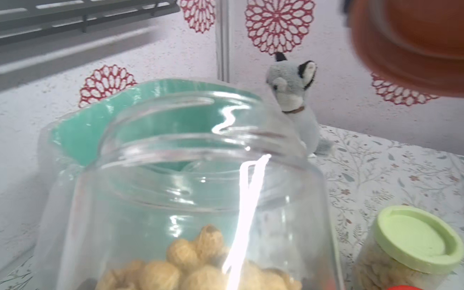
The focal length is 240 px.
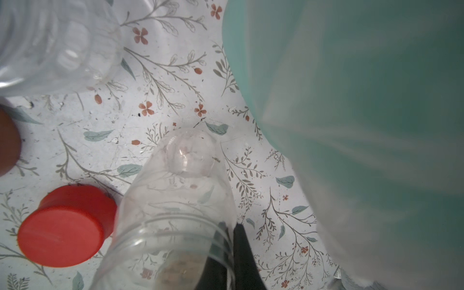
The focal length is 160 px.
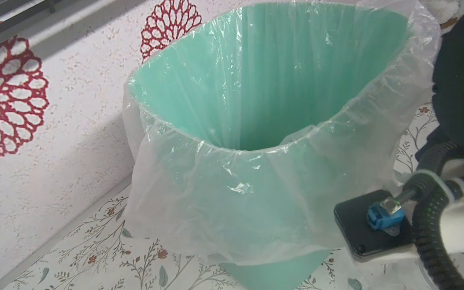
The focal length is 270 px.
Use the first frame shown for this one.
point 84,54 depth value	45 cm.
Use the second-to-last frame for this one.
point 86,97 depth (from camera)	15 cm.
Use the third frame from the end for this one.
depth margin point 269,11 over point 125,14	32 cm.
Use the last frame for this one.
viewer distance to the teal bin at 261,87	40 cm.
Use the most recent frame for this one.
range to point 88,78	42 cm.
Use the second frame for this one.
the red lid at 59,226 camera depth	15 cm.
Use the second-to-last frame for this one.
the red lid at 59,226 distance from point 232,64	23 cm.
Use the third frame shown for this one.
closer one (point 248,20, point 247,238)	Point 247,238.
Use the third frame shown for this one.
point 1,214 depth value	37 cm.
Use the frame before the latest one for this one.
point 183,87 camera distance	17 cm.
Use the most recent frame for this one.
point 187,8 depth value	55 cm.
